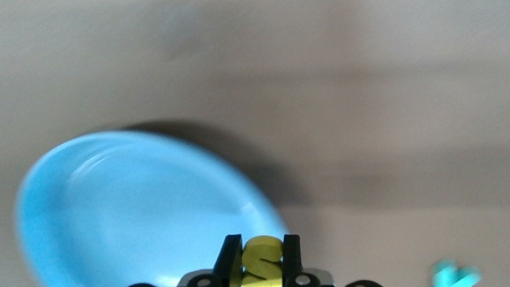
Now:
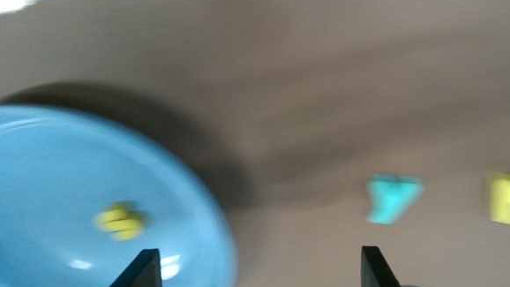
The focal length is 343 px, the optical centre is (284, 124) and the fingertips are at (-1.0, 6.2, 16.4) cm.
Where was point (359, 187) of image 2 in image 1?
[424, 267]
